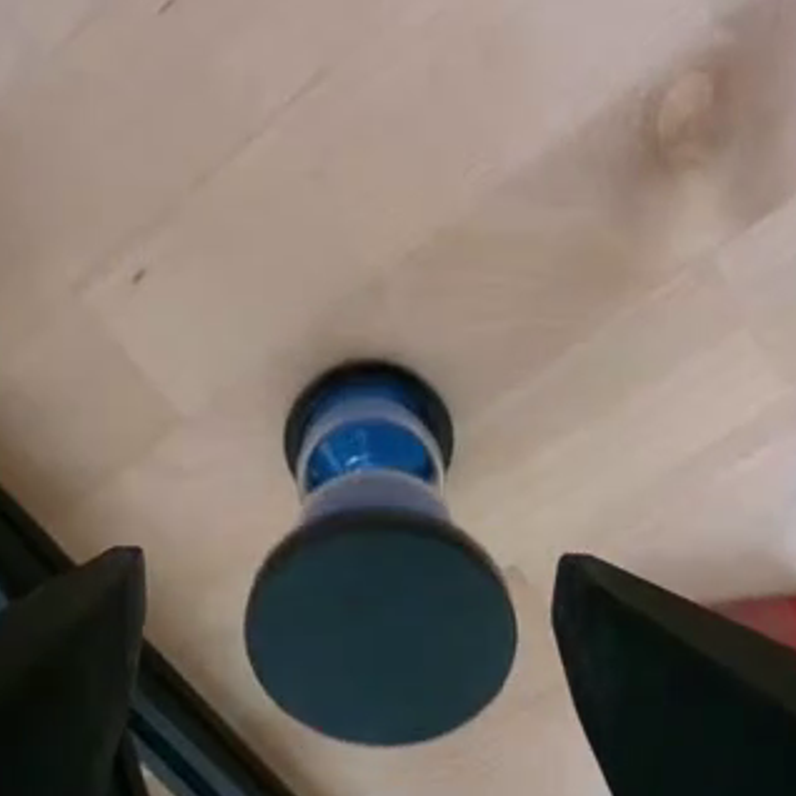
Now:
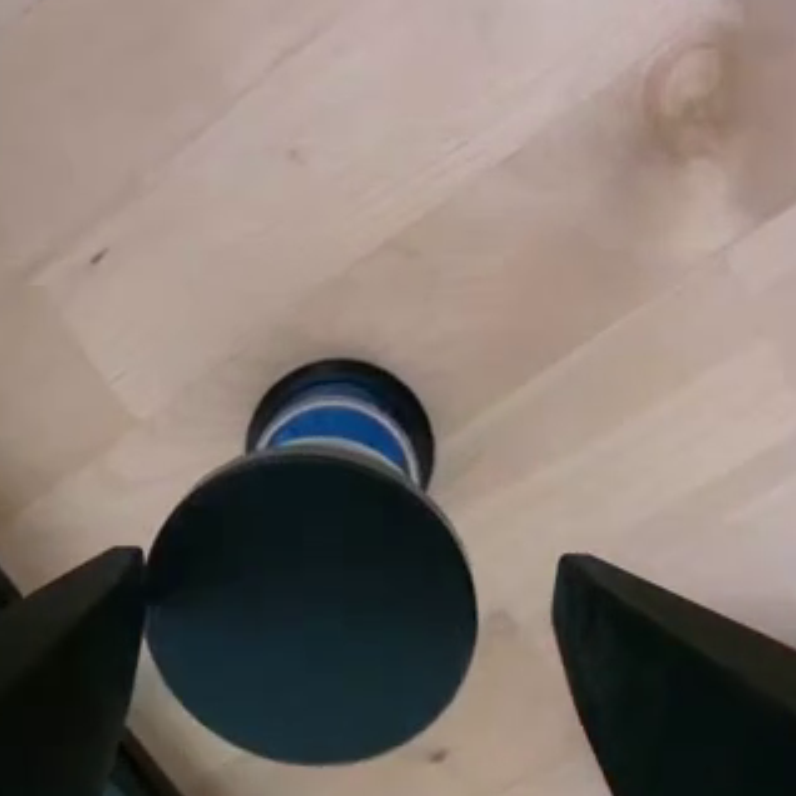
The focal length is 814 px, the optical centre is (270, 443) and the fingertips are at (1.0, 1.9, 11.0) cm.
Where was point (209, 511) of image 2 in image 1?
[285, 570]
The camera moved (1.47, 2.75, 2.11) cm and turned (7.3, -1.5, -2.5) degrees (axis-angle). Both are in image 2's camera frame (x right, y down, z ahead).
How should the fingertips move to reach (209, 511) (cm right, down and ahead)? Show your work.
In image 1: (285, 570)
Lens distortion: small
Corrected for the turn = (285, 570) rotated by (-7.3, 1.5, 2.5) degrees = (299, 680)
Disparity in y = 680 - 511 = 169 px
Pixels from centre = 680 - 443 = 237 px
Depth = (focal length × move down - pixels from centre × move ahead) / disparity = (814 × 2.75 - 237 × 2.11) / 169 = (2238.5 - 500.07) / 169 = 1738.43 / 169 = 10.3 cm
Right of the camera = (x - centre x) × depth / focal length = (209 - 270) × 10.3 / 814 = -0.8 cm
Down from the camera = (y - centre y) × depth / focal length = (511 - 443) × 10.3 / 814 = 0.9 cm
From the fingertips = (right, down, depth) - fingertips = (-0.8, 0.9, 10.3) - (1.0, 1.9, 11.0) = (-1.8, -1.0, -0.7) cm
Between the fingers? maybe
